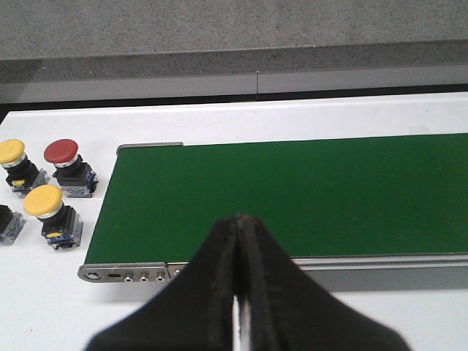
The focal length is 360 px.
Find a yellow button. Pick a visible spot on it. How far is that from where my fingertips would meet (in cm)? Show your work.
Where the fingertips would meet: at (233, 263), depth ≈ 11.6 cm
Yellow button: at (42, 200), depth ≈ 36.9 cm
Forward = object depth - fingertip depth = 36.9 - 11.6 = 25.3 cm
Right of the fingertips ≈ -19.4 cm
Down from the fingertips ≈ 0.8 cm
Total distance = sqrt(forward^2 + right^2 + down^2) = sqrt(25.3^2 + (-19.4)^2 + 0.8^2) = 31.9 cm
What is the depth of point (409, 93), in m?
0.582
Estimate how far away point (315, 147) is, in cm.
41.4
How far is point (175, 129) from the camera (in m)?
0.548
